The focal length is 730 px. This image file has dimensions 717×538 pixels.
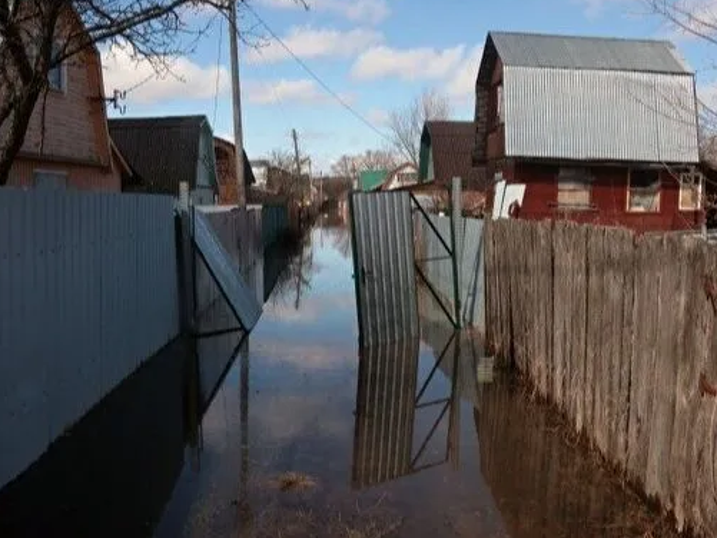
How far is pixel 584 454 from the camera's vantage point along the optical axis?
5606 mm

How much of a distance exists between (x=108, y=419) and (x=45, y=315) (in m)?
1.32

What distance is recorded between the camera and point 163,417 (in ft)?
21.5

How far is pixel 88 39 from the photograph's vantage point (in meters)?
8.15

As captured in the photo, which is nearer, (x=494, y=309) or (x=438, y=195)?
(x=494, y=309)

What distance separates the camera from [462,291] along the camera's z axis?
1142 cm

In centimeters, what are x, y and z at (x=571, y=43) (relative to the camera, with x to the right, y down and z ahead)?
(810, -856, 2756)

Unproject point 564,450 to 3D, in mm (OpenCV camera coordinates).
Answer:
(1628, 1430, 5759)

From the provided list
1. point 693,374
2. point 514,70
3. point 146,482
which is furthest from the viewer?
point 514,70

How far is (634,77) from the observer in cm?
2572

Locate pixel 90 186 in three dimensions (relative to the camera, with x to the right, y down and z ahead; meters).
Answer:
(-6.57, -2.02, 17.90)

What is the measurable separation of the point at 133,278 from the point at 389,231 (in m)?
3.85

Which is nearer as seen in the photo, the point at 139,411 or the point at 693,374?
the point at 693,374

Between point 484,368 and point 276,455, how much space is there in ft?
11.1

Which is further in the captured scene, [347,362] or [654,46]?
[654,46]

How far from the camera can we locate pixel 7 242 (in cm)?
464

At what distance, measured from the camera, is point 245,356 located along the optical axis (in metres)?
9.42

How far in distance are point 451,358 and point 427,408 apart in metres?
2.23

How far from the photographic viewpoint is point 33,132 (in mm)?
14958

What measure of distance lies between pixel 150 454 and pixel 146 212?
371 centimetres

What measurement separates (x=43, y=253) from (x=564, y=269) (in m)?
4.28

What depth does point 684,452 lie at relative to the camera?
13.2 ft

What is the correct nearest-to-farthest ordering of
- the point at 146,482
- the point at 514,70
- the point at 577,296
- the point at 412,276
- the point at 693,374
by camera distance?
1. the point at 693,374
2. the point at 146,482
3. the point at 577,296
4. the point at 412,276
5. the point at 514,70
